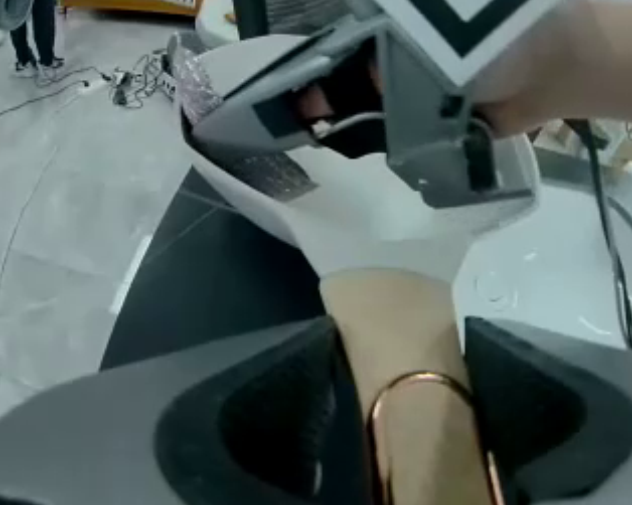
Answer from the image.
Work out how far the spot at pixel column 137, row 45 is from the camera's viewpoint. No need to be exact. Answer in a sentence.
The distance between the lens and the spot at pixel column 137, row 45 is 79 in.

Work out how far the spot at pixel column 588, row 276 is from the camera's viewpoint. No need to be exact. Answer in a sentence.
The distance between the lens and the spot at pixel column 588, row 276 is 11 in.

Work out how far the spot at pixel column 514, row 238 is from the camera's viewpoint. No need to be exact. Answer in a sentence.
The distance between the lens and the spot at pixel column 514, row 238 is 12 in.

